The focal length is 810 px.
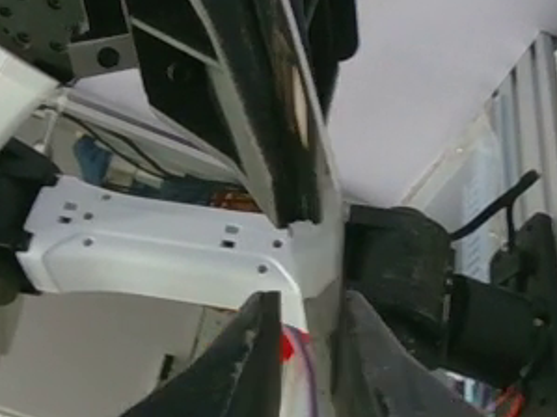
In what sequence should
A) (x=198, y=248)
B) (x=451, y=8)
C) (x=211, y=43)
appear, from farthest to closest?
(x=451, y=8)
(x=198, y=248)
(x=211, y=43)

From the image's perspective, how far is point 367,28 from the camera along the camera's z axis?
0.720 meters

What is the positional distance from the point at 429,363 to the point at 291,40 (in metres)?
0.366

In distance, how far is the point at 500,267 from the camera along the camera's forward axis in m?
0.590

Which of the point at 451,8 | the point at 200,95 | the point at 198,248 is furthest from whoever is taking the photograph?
the point at 451,8

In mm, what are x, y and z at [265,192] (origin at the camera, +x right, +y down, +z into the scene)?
(-2, -3, 160)

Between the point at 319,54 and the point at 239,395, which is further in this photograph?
the point at 319,54

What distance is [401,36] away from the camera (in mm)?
722

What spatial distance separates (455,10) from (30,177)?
39.1 centimetres

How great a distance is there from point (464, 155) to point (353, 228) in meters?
0.313

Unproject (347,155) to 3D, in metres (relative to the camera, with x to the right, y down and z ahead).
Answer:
(0.073, -0.055, 0.841)

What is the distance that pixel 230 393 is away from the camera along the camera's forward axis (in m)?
0.093

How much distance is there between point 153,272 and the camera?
1.582 feet

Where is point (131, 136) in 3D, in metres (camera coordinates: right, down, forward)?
(-0.153, -0.075, 0.849)

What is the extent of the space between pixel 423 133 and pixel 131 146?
305 millimetres

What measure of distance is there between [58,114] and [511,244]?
485 mm

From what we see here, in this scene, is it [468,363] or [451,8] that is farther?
[451,8]

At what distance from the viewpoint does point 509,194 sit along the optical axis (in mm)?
545

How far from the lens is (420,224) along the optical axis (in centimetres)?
49.4

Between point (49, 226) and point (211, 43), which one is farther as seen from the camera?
point (49, 226)

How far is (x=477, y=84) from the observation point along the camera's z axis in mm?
747

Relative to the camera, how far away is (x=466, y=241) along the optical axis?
0.696 m
